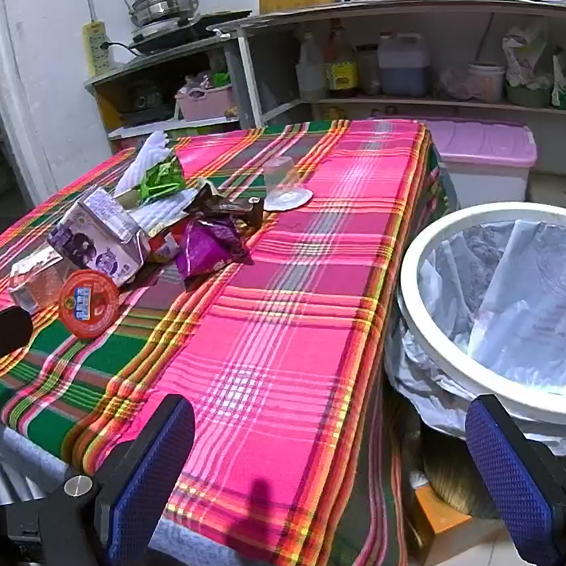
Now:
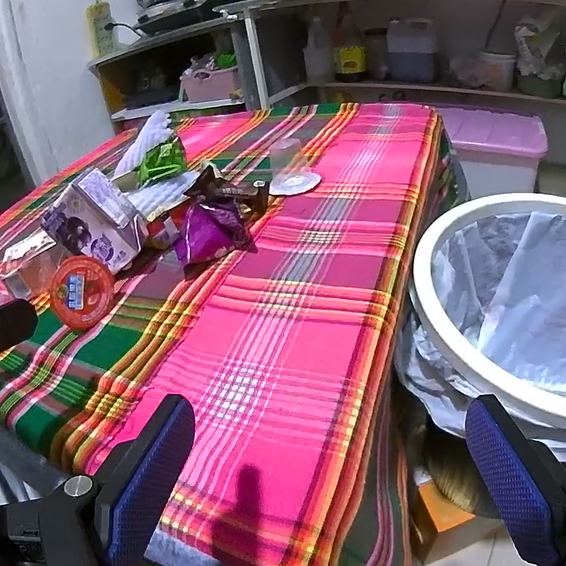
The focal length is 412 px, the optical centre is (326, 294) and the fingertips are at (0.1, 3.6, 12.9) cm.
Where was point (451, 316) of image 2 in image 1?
[439, 322]
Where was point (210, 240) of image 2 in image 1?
[209, 254]
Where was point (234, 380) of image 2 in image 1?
[233, 381]
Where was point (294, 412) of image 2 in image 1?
[289, 409]
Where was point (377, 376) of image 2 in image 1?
[365, 375]
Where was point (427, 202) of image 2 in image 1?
[415, 214]
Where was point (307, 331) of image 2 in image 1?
[301, 336]
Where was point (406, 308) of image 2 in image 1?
[394, 314]
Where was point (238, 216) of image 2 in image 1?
[235, 230]
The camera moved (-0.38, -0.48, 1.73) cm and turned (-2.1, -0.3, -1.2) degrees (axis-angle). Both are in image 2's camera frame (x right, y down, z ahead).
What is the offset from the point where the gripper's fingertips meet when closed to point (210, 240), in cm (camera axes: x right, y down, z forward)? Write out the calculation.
Same point in image 1: (209, 254)
Lens distortion: small
Corrected for the turn = (209, 254) rotated by (2.1, 0.3, 1.2) degrees = (212, 236)
Parallax in y = 236 - 240 = -4 px, too small to triangulate
Depth by eye: about 26.9 cm
Right of the camera: about -7.9 cm
Down from the camera: about -3.7 cm
Offset = (right, down, depth) - fingertips = (-7.9, -3.7, 26.9) - (0.1, 3.6, 12.9) = (-8.0, -7.3, 14.0) cm
Between the fingers? no
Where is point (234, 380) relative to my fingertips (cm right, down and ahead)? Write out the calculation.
Same point in image 1: (233, 381)
Lens distortion: small
Corrected for the turn = (233, 381) rotated by (2.1, 0.3, 1.2) degrees = (234, 363)
Parallax in y = 363 - 380 = -17 px
Pixels from centre = 363 - 294 = 69 px
Depth = (focal length * move down - pixels from centre * move ahead) / parallax = (412 * (-0.48) - 69 * 1.73) / (-17) = (-197.76 - 119.37) / (-17) = -317.13 / (-17) = 18.7 cm
Right of the camera: about -4.3 cm
Down from the camera: about 4.0 cm
Offset = (right, down, depth) - fingertips = (-4.3, 4.0, 18.7) - (0.1, 3.6, 12.9) = (-4.4, 0.4, 5.8) cm
Between the fingers? no
